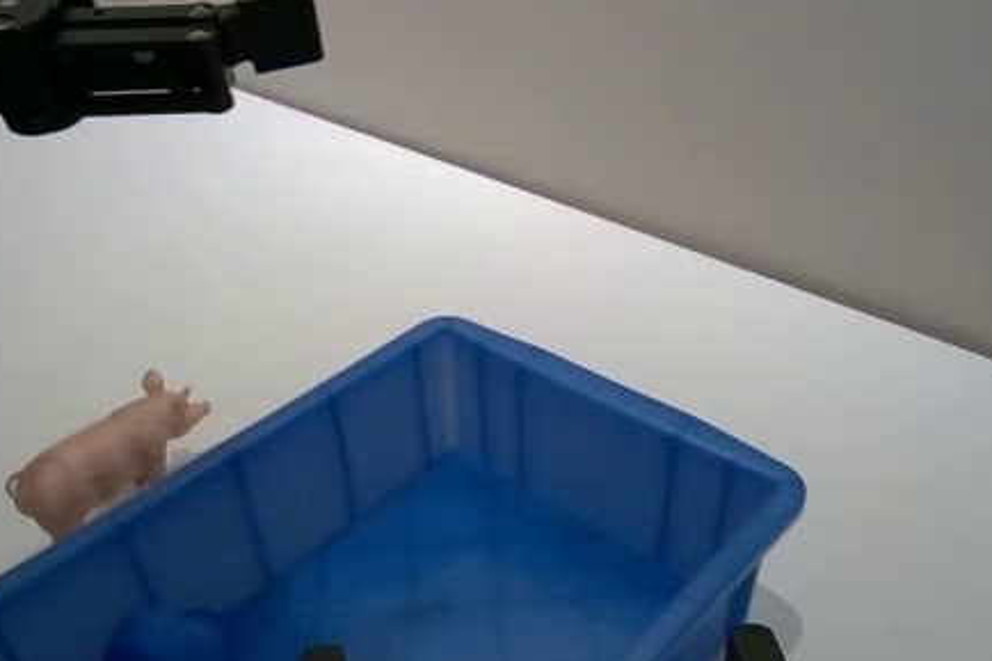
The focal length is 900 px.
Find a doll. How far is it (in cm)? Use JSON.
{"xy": [106, 460], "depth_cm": 37.1}
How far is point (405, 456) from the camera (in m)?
0.401
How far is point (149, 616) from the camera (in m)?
0.297
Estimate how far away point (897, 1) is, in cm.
44.3
